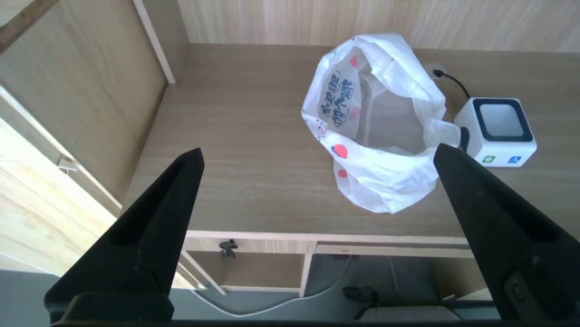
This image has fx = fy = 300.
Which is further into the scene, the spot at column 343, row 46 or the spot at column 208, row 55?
The spot at column 208, row 55

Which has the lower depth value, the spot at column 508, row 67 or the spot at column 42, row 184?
The spot at column 42, row 184

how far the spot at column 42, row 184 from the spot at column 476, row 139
0.691 metres

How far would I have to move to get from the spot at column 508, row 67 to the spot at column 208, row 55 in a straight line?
0.691 metres

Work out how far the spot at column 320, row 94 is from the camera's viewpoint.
0.520 metres

